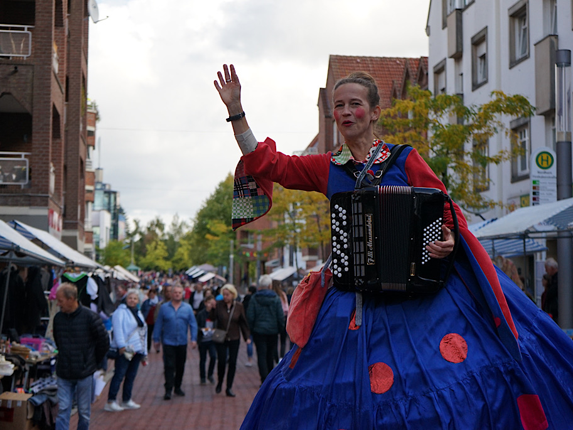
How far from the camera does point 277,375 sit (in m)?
3.68

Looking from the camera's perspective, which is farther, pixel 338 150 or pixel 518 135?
pixel 518 135

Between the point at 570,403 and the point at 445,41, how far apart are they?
26.8m

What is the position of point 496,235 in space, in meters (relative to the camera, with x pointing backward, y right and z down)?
(-13.11, 3.34, 0.33)

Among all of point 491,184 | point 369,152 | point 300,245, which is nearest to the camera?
point 369,152

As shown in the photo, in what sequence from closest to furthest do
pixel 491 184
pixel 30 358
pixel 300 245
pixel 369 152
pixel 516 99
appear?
1. pixel 369 152
2. pixel 30 358
3. pixel 516 99
4. pixel 491 184
5. pixel 300 245

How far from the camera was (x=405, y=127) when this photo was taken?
20.0 metres

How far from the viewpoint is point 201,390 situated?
1465 centimetres

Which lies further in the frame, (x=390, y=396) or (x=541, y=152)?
(x=541, y=152)

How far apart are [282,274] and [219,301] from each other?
32104 mm

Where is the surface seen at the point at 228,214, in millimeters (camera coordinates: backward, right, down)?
(-70327, -5001, -53)

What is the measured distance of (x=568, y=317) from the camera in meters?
11.5

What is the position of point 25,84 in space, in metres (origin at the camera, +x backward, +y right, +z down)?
(-22.74, -7.25, -3.62)

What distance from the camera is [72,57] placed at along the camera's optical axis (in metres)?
33.8

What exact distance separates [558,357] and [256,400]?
52.6 inches

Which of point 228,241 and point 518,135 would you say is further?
point 228,241

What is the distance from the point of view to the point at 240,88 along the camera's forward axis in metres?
3.88

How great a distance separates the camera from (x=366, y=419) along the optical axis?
10.7 ft

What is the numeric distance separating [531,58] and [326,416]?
2007 cm

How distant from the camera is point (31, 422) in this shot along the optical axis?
9501 millimetres

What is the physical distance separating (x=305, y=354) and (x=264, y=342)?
1066cm

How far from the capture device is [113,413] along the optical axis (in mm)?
12052

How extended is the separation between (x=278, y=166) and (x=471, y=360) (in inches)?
49.6
